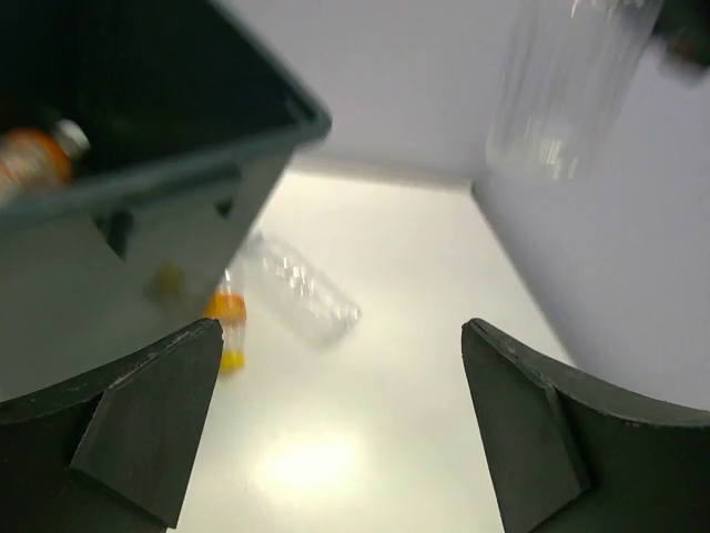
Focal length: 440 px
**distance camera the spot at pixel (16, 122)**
It's roughly 45.9 cm from the lens.

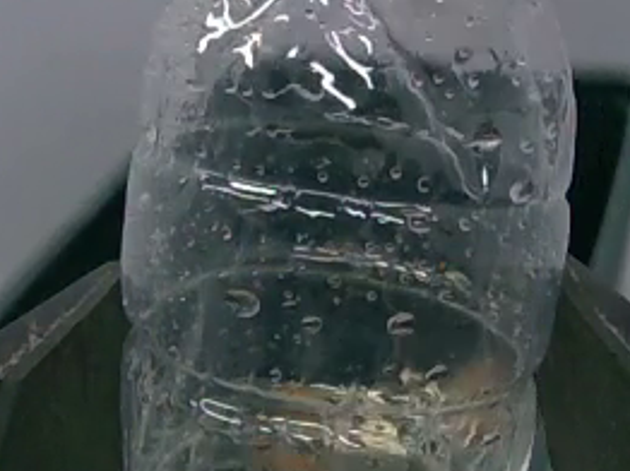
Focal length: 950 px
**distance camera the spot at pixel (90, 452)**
It's roughly 12.4 cm from the lens.

